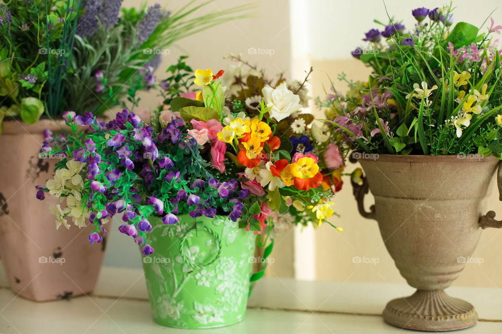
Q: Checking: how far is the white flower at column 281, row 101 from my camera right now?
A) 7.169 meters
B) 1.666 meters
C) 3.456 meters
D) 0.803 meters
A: D
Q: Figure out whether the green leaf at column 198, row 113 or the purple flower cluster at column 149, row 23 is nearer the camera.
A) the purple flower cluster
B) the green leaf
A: B
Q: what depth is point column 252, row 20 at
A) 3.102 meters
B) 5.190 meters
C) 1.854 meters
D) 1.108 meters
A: D
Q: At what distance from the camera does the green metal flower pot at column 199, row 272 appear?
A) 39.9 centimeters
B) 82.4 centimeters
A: B
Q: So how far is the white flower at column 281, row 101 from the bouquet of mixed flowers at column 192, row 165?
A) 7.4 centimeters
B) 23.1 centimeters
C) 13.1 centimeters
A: C
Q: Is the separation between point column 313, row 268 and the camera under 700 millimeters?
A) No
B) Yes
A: A
